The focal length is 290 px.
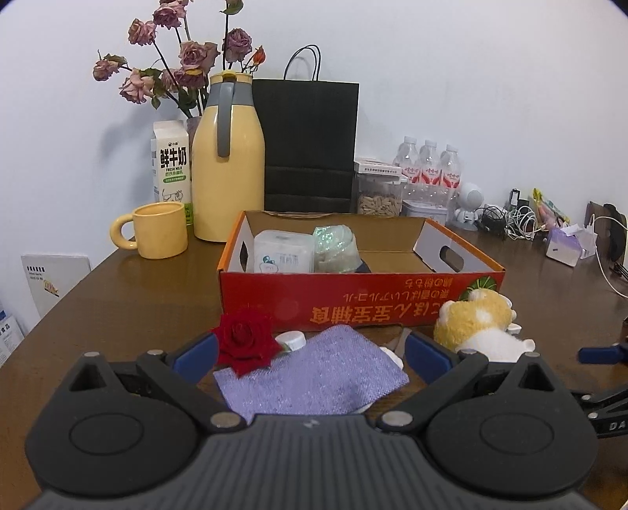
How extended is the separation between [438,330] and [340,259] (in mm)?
131

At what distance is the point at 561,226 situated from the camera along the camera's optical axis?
671 mm

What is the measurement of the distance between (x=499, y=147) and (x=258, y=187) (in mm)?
724

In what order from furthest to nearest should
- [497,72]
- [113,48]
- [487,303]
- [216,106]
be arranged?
[497,72] > [113,48] > [216,106] > [487,303]

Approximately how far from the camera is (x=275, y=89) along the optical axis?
550 mm

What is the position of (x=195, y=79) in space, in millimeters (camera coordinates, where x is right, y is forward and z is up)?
(-224, 449, 349)

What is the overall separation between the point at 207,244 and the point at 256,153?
7.29 inches

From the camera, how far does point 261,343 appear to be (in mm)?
223

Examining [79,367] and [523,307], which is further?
[523,307]

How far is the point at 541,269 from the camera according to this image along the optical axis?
0.506 m

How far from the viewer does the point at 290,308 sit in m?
0.278

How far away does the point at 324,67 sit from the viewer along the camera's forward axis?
0.613 meters

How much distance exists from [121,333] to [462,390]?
318mm

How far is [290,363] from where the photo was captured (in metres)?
0.239

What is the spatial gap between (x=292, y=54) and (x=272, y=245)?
0.578 meters

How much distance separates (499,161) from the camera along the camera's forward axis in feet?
2.385

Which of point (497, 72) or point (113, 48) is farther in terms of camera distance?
point (497, 72)

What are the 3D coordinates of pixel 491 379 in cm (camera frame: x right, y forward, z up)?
(5.9, 7.8, -3.9)

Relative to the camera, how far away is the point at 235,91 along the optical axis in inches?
17.07

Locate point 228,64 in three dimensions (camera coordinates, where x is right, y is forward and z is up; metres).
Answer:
(-0.181, 0.505, 0.425)

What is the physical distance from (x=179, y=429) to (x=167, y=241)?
43.9cm

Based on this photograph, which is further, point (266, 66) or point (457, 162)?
point (457, 162)

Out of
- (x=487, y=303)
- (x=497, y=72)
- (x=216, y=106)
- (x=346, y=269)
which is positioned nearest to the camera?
(x=487, y=303)
